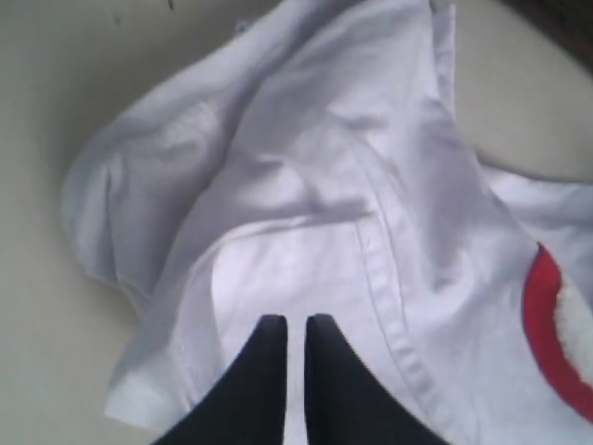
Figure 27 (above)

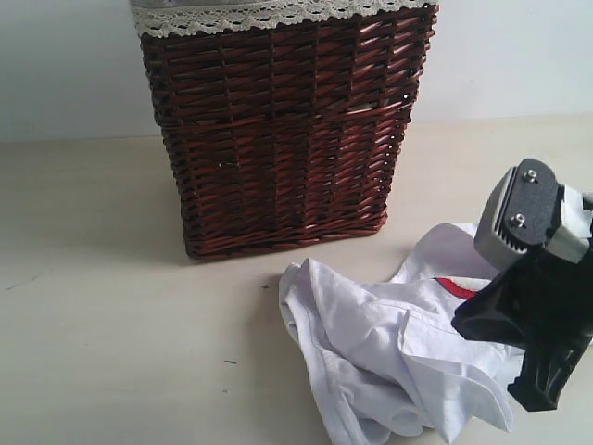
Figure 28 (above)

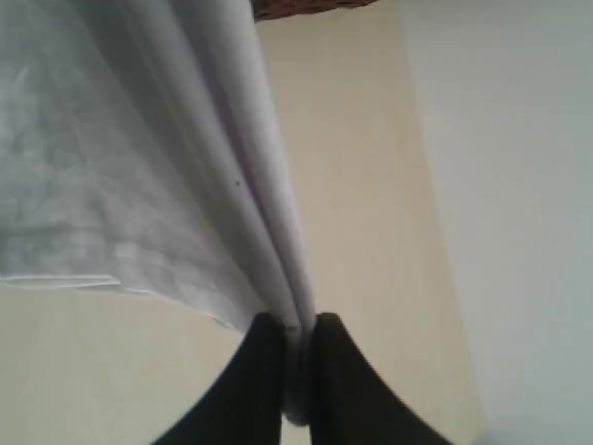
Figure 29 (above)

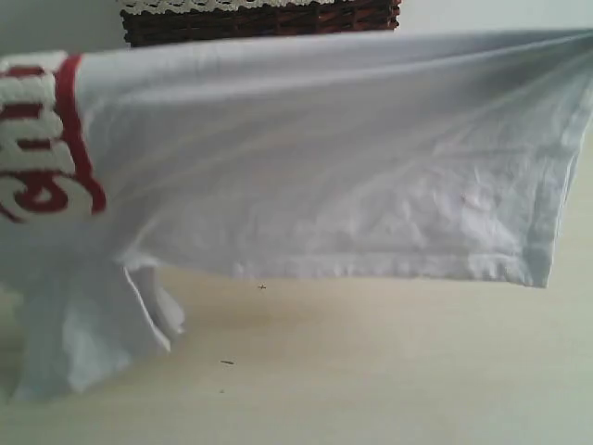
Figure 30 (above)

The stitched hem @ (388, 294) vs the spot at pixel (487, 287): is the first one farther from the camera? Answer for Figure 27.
No.
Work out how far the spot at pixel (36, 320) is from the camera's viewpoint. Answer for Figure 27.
About 23.6cm.
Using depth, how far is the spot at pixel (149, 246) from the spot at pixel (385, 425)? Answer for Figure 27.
Roughly 14.5cm in a straight line.
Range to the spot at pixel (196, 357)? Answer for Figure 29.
Estimated at 46.0cm.
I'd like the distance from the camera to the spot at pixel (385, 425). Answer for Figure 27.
7.3cm.
